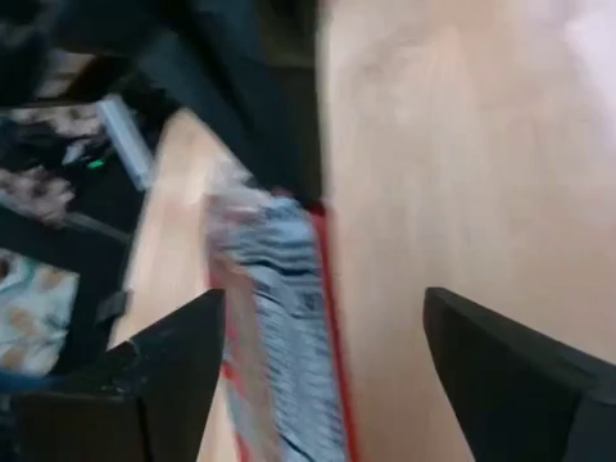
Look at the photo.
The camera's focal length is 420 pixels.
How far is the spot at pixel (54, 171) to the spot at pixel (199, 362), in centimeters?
70.2 centimeters
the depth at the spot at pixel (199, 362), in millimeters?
81 millimeters
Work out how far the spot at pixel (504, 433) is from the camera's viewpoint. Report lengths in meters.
0.075 meters
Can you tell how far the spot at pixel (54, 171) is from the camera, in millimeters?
649 millimeters
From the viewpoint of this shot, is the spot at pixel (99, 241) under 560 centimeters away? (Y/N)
Y
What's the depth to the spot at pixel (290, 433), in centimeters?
12.8 centimeters
